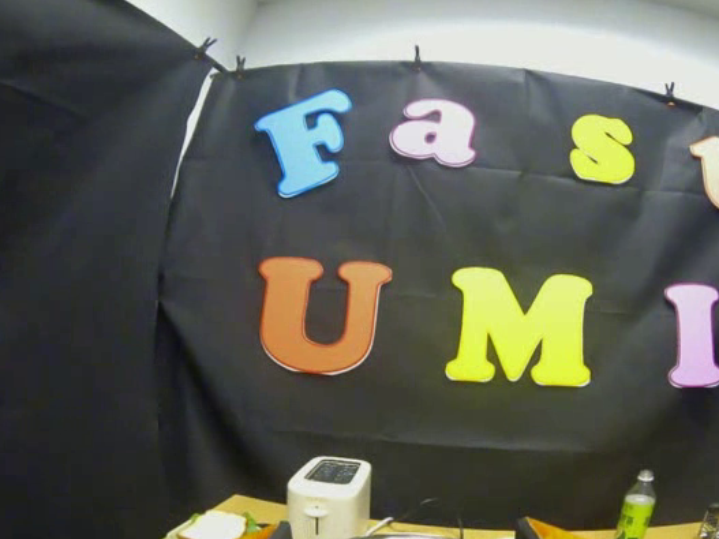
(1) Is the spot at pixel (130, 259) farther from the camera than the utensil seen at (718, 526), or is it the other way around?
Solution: spot at pixel (130, 259)
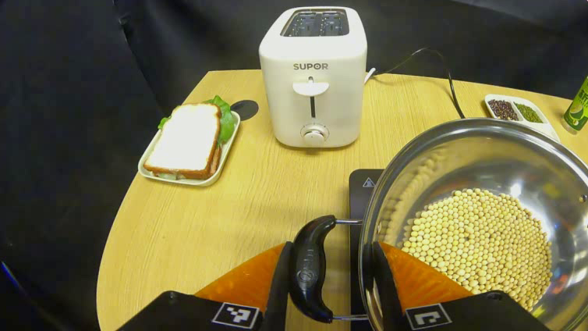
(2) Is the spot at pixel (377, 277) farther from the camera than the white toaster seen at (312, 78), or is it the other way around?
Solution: white toaster seen at (312, 78)
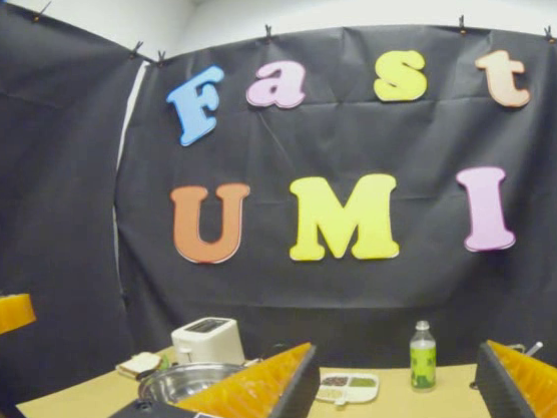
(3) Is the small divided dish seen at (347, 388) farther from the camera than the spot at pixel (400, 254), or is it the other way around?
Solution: spot at pixel (400, 254)
